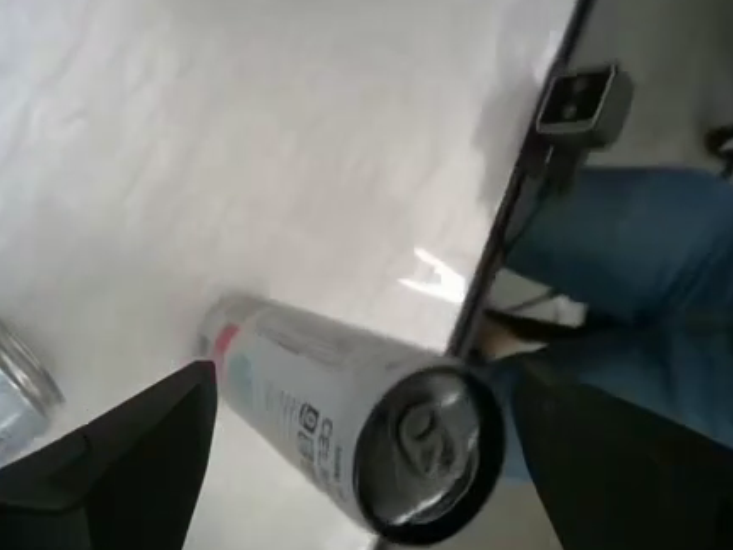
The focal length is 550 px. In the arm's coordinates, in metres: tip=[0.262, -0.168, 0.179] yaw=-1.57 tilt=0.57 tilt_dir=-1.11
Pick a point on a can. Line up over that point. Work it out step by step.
Can: pixel (365, 384)
Spot straight below the gripper: (148, 293)
Offset right in the picture: about 0.025 m
Offset up in the picture: about -0.013 m
Picture right, in the arm's axes = (cos(yaw), sin(yaw)) = (cos(-1.57), sin(-1.57)) = (0.001, -1.000)
Picture up, in the arm's axes = (-sin(yaw), cos(yaw)) = (1.000, 0.001)
Move = offset right * picture right + offset up * picture up = 0.025 * (0.001, -1.000) + (-0.013) * (1.000, 0.001) = (-0.013, -0.025) m
Target = tip + move = (0.262, -0.168) + (-0.013, -0.025) = (0.249, -0.193) m
Distance to move = sqrt((-0.013)^2 + (-0.025)^2) = 0.028 m
Lined up before moving (within 0.02 m)? 0.028 >= 0.02, so no
